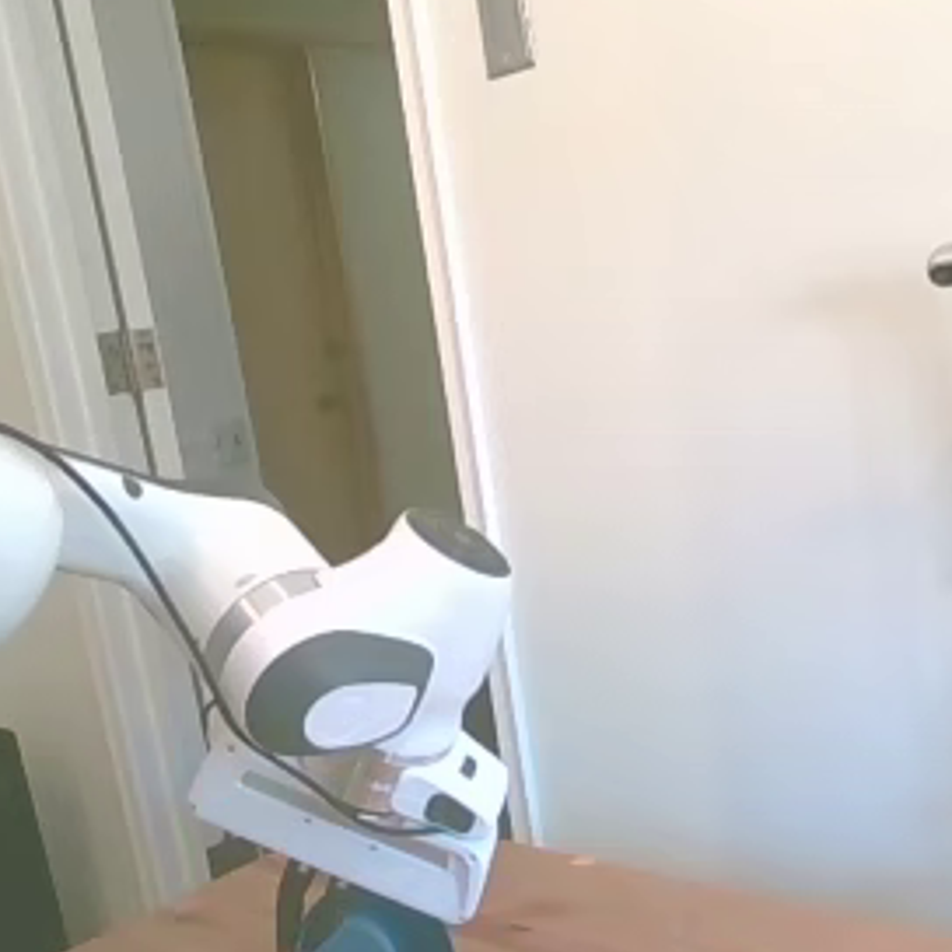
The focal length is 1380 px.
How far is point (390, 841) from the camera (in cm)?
87.5
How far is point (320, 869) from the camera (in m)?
0.899
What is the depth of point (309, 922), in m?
0.920
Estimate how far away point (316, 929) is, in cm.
92.2
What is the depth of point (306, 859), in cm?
88.9
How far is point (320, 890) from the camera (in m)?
0.914
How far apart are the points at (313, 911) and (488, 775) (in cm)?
15.8
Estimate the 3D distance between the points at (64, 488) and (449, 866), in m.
0.342
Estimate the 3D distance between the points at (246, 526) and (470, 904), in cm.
28.2
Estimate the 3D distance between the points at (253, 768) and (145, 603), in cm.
14.0
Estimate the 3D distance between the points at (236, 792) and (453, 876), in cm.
14.7
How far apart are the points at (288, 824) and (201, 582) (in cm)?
19.7
